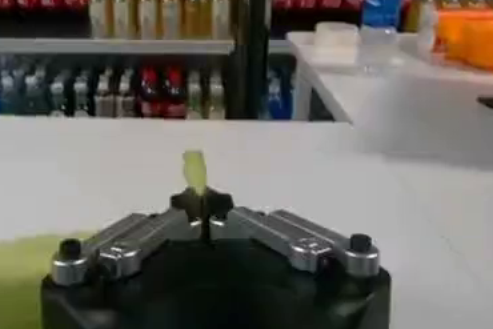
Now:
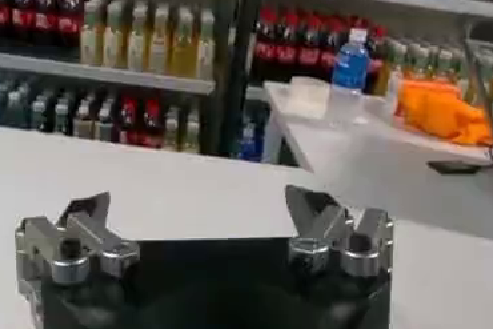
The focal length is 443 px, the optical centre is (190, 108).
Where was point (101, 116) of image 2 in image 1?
[122, 90]
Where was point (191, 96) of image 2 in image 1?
[211, 58]
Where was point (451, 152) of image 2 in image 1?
out of view
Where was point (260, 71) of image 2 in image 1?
[281, 22]
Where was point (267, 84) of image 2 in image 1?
[290, 35]
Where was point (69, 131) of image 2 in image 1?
[92, 109]
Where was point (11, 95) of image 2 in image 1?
[28, 80]
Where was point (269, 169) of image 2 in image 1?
[302, 127]
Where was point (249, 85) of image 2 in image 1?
[271, 39]
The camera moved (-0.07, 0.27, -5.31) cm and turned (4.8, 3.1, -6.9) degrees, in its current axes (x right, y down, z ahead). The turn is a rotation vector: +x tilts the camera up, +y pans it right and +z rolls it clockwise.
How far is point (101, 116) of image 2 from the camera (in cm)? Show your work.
Same point in image 1: (122, 90)
Lens distortion: small
Corrected for the turn = (122, 90) rotated by (-4.8, -3.1, 6.9) degrees = (98, 117)
Parallax in x = 98 - 101 = -3 px, too small to triangulate
Depth by eye: about 142.3 cm
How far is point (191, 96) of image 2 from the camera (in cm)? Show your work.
Same point in image 1: (211, 58)
Lens distortion: small
Corrected for the turn = (211, 58) rotated by (-4.8, -3.1, 6.9) degrees = (191, 97)
Parallax in y = 97 - 96 = 1 px, too small to triangulate
Depth by eye: about 161.4 cm
